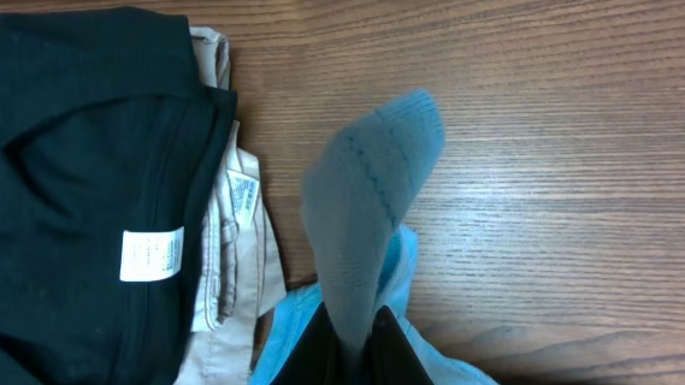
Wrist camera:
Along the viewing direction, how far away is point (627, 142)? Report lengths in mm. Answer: ~272 mm
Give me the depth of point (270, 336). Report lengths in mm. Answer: ~274 mm
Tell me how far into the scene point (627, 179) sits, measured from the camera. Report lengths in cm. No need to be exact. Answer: ~27 cm
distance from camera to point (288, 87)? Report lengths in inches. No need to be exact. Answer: ~12 in
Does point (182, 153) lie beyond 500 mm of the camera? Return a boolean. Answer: false
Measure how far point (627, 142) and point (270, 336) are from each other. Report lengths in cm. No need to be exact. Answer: ~29 cm
